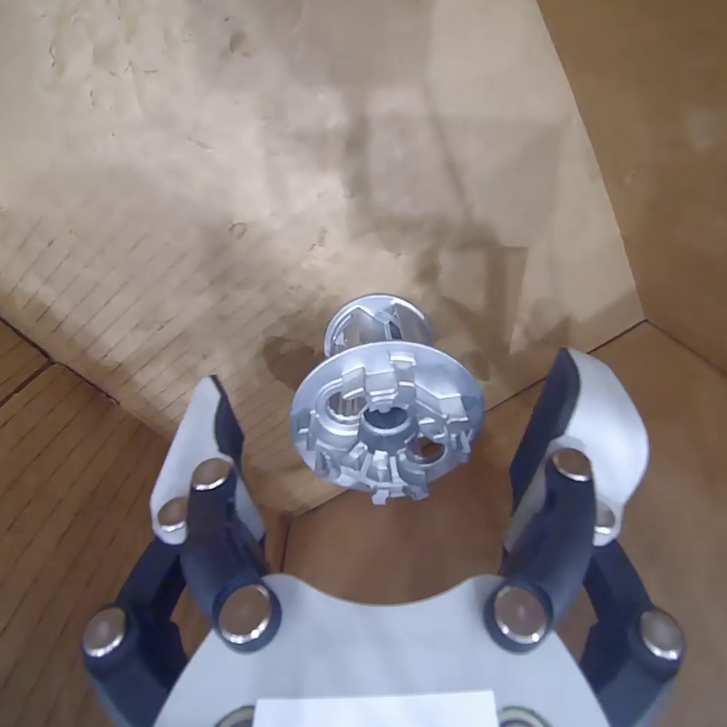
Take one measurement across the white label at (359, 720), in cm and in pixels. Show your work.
Physical size ≈ 3.7 cm
Edges: (253, 720), (497, 720)
Apparent size = 497 − 253 = 244 px
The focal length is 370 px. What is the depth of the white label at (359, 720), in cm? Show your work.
Depth = focal length × physical size / apparent size = 370 × 3.7 / 244 = 5.6 cm
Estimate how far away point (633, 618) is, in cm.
7.0
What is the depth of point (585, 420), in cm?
8.6
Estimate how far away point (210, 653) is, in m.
0.061
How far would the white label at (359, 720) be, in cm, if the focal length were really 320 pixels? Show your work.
Depth = focal length × physical size / apparent size = 320 × 3.7 / 244 = 4.9 cm
